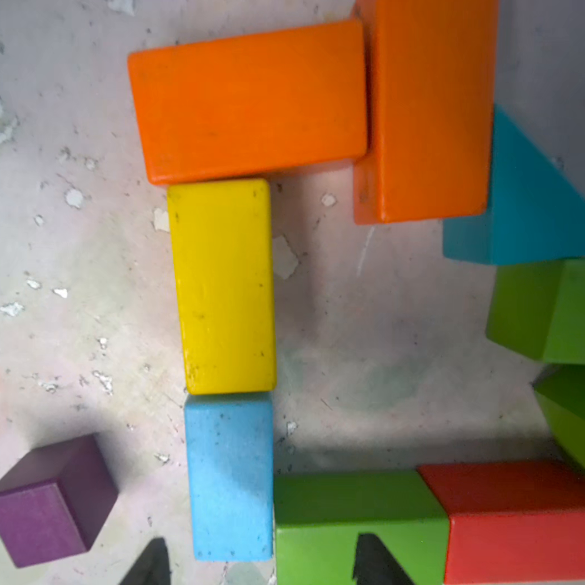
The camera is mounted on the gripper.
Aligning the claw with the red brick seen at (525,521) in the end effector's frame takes 9.4 cm to the right and 2.4 cm down.
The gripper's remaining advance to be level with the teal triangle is 4.4 cm.
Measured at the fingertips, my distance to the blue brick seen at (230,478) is 3.1 cm.
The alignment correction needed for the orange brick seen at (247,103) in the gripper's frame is 0.2 cm to the left and 9.4 cm up.
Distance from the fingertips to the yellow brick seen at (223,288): 6.5 cm.
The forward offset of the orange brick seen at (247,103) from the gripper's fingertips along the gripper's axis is 4.8 cm.
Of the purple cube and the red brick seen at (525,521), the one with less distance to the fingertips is the purple cube.
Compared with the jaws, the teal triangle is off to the right.
